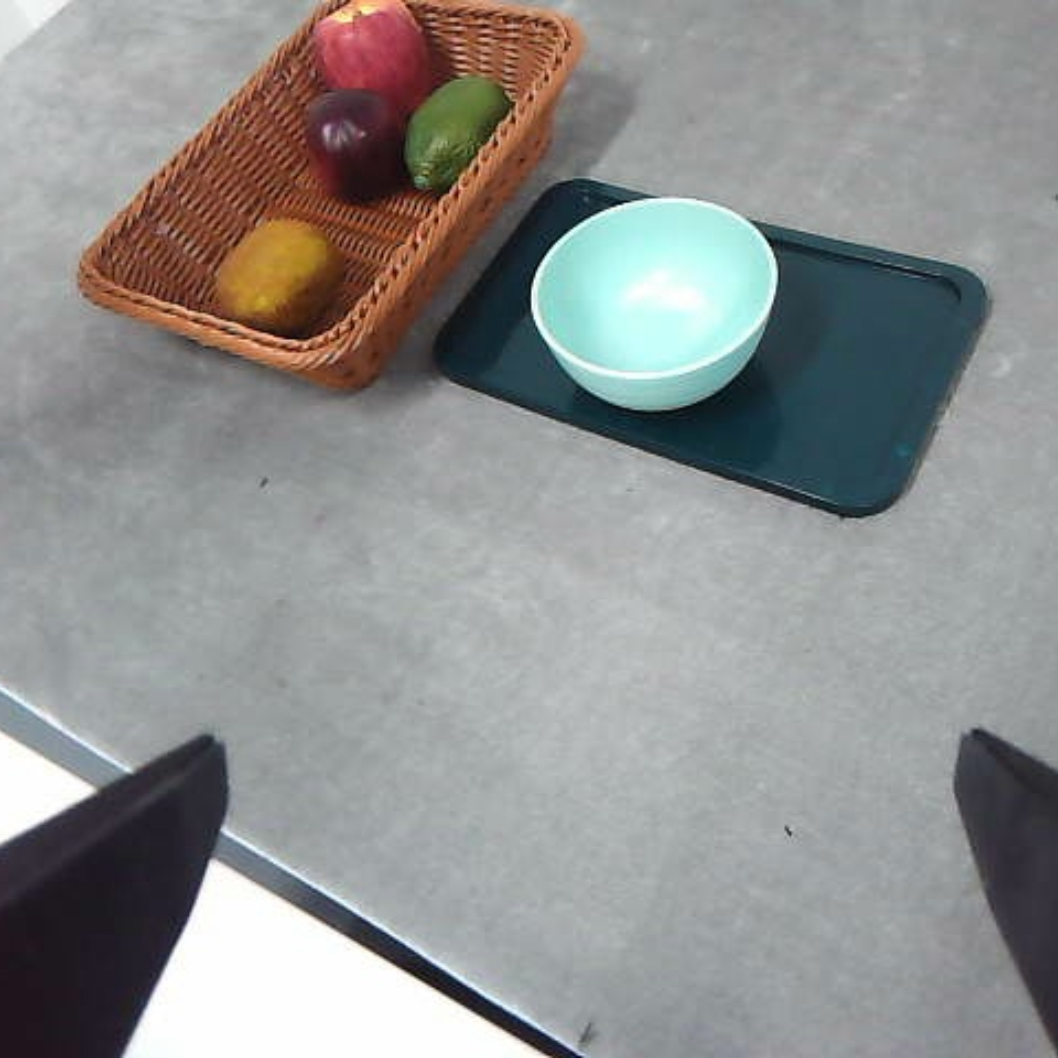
the bowl at (655,303) span across (millimeters): 121
